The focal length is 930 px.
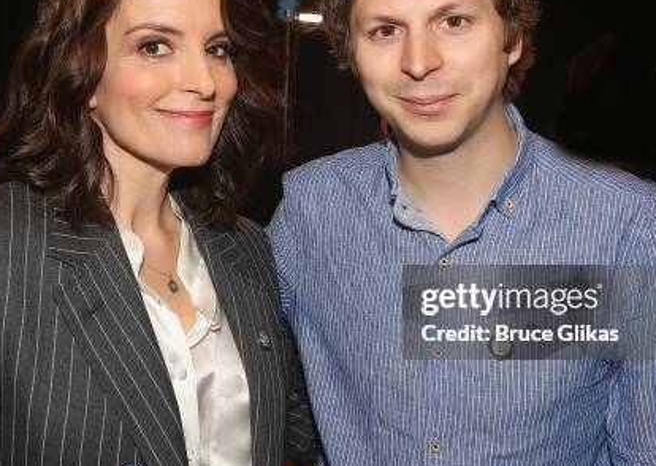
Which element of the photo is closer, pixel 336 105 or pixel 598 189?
pixel 598 189

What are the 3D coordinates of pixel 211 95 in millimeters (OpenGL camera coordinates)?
(-217, 256, -1717)

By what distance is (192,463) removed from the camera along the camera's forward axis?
164 centimetres

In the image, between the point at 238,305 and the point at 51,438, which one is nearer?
the point at 51,438

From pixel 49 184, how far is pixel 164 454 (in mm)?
530

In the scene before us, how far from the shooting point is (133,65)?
1.65 metres

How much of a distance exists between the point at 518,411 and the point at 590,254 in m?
0.29

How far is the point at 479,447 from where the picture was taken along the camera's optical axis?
5.17 ft

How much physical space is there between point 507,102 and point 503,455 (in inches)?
26.9

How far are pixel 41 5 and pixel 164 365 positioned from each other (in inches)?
27.9

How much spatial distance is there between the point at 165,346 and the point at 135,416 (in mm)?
172

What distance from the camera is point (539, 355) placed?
5.28ft

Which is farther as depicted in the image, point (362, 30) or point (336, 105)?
point (336, 105)

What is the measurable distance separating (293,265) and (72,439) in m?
0.60

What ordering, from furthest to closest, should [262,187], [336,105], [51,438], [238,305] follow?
[336,105] → [262,187] → [238,305] → [51,438]

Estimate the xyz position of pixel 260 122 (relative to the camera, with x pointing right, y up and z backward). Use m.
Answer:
(-0.15, 0.25, -2.05)

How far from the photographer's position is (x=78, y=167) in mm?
1697

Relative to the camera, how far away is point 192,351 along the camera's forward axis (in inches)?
66.8

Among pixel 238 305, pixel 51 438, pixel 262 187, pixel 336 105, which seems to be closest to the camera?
pixel 51 438

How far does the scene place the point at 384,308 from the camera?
1.69 m

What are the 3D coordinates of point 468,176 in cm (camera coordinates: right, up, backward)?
(25, 10, -168)

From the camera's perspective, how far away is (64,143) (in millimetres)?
1689

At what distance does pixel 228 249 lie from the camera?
1.88 meters
